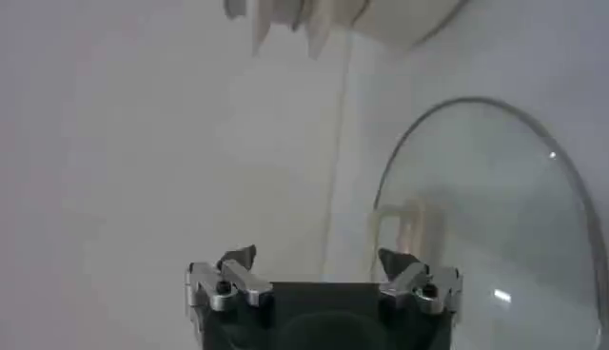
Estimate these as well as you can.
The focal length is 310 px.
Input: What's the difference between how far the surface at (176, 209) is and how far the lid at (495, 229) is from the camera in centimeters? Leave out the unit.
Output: 40.5
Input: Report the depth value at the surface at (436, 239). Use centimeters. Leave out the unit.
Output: 30.0
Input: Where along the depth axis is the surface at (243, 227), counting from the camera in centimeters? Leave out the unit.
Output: 65.4
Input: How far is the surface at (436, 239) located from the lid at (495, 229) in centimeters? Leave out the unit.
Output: 7.3
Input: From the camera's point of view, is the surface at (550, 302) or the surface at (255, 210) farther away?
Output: surface at (255, 210)
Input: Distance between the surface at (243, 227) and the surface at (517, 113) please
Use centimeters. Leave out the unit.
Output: 53.5
